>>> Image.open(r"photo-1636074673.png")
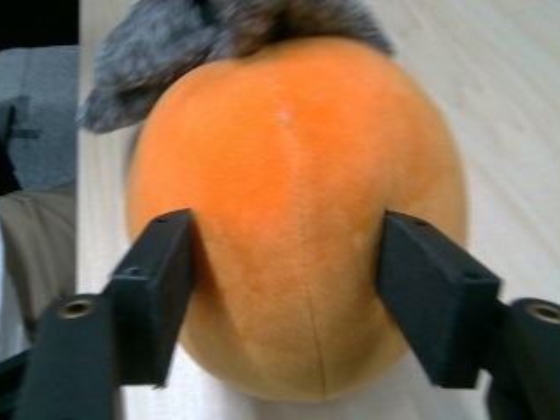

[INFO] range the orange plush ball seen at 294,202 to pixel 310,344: 3.4 cm
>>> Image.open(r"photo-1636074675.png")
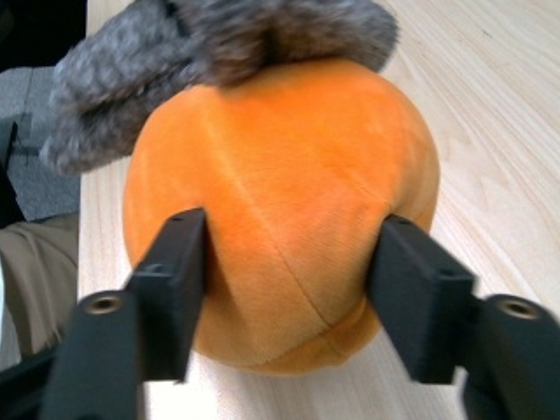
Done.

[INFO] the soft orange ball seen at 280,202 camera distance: 10.2 cm
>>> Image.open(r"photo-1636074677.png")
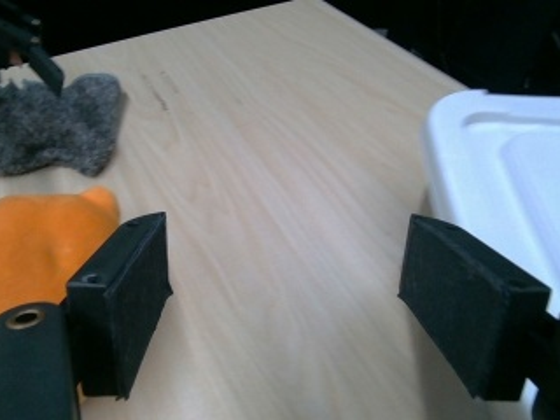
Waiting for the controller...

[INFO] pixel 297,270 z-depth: 29.8 cm
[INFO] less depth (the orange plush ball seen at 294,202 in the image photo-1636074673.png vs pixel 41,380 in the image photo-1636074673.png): Pixel 41,380 in the image photo-1636074673.png
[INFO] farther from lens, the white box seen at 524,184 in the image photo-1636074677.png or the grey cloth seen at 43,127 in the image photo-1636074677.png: The grey cloth
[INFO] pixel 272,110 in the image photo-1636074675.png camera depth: 11.2 cm
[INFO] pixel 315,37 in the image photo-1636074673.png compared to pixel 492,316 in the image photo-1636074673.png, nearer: Pixel 492,316 in the image photo-1636074673.png
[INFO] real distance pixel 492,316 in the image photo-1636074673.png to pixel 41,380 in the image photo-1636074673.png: 7.2 cm
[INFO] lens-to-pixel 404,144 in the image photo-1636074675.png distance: 9.7 cm
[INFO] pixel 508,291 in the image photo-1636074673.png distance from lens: 17.6 cm
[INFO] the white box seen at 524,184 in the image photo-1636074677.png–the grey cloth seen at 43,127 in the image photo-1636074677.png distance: 38.2 cm
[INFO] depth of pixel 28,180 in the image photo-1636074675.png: 110.3 cm
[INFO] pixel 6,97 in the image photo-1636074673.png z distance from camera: 127.1 cm
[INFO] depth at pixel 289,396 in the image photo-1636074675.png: 17.0 cm
